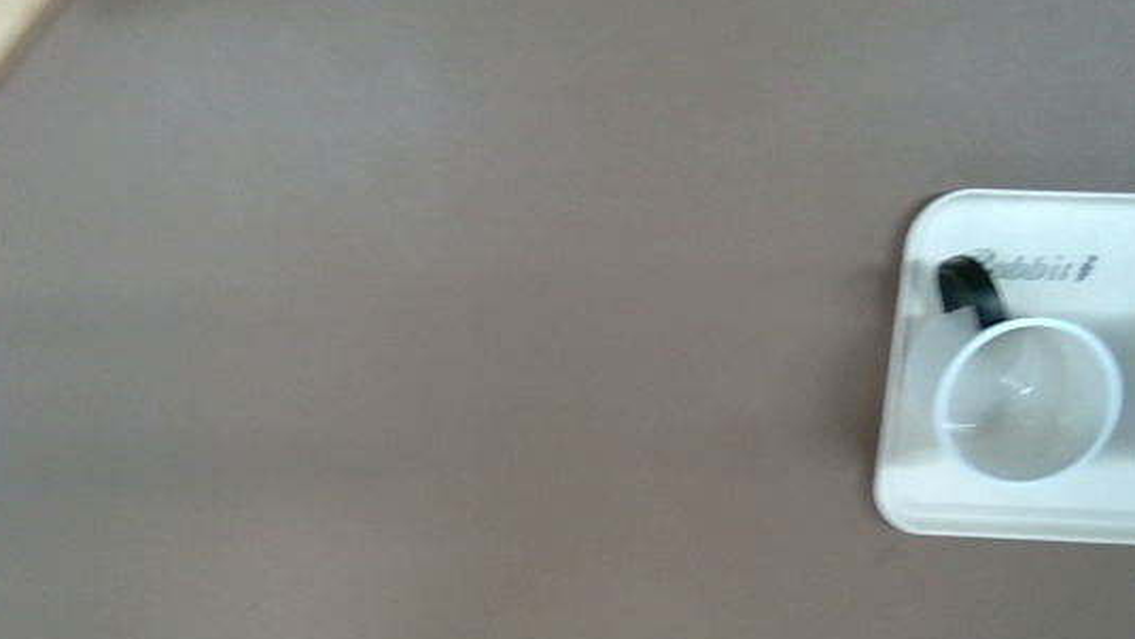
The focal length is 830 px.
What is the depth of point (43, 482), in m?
0.593
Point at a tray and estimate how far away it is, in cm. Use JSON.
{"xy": [1129, 266], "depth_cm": 49.3}
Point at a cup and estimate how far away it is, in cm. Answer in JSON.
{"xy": [1017, 393], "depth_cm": 51.9}
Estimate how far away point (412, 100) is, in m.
0.499
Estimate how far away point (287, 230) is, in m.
0.527
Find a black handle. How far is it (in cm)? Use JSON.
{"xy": [964, 283], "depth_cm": 44.6}
